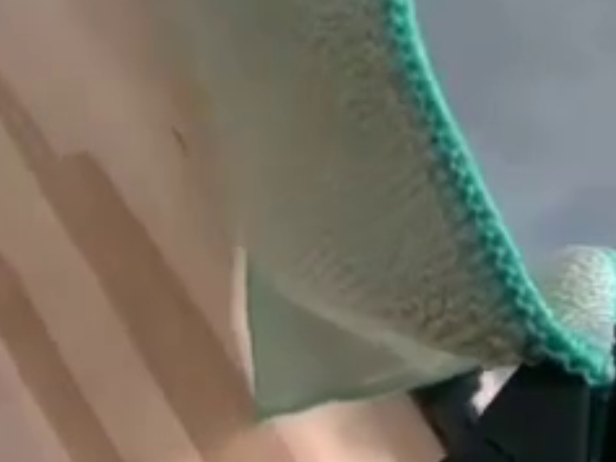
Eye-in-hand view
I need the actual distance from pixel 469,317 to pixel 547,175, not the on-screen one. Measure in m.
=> 1.46 meters.
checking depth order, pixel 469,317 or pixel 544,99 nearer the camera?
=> Pixel 469,317.
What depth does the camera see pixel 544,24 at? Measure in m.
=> 1.62 meters.
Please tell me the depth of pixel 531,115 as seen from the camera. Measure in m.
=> 1.54 meters.
